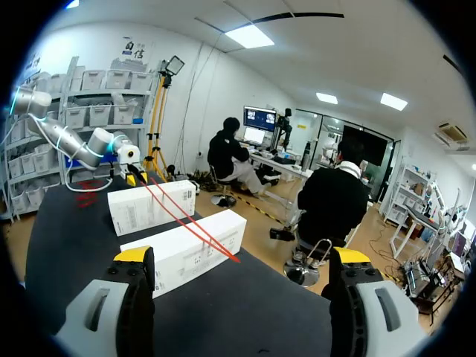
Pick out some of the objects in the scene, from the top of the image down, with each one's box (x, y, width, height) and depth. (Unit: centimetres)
white plastic bin: [130, 72, 22, 19], 127.5 cm
white plastic bin: [113, 105, 22, 19], 123.4 cm
computer monitor: [244, 106, 32, 26], 234.8 cm
computer monitor: [244, 127, 21, 17], 261.6 cm
white desk: [250, 154, 63, 72], 169.4 cm
metal swivel stool: [210, 165, 27, 43], 210.2 cm
white cardboard box: [108, 181, 88, 55], 34.2 cm
white cardboard box: [120, 210, 126, 88], 23.5 cm
metal swivel stool: [283, 234, 49, 53], 119.1 cm

